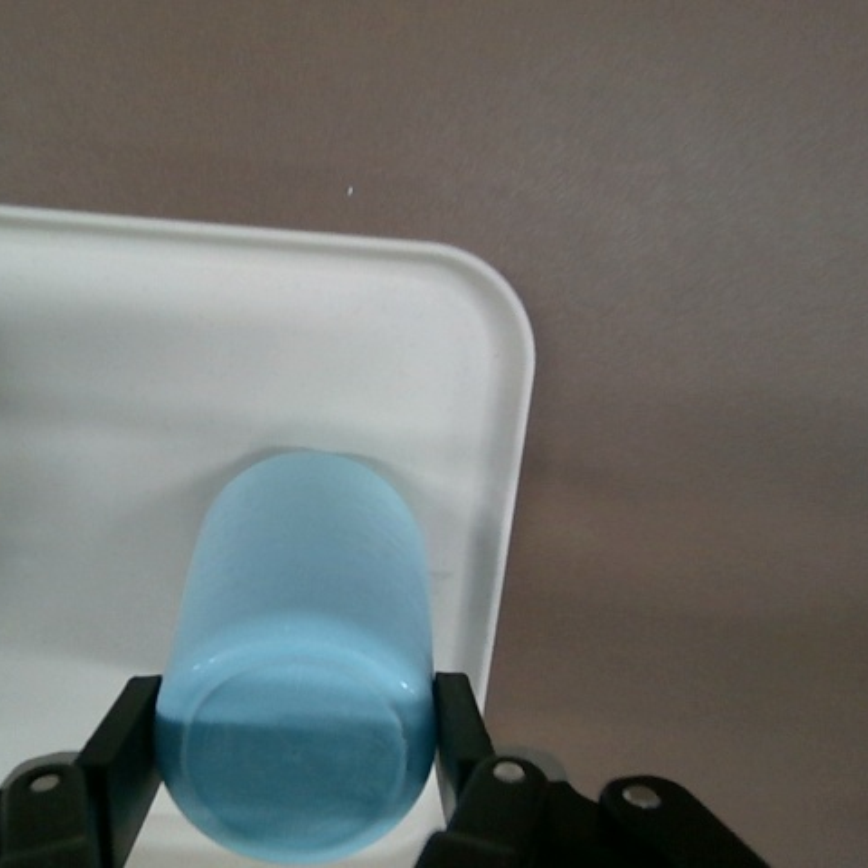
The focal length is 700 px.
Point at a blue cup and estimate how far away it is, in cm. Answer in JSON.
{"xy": [297, 680], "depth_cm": 13.1}
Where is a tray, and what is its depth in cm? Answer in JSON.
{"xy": [483, 387], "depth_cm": 21.4}
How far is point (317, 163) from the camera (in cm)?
19.9
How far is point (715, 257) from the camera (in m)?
0.209
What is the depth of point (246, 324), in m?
0.208
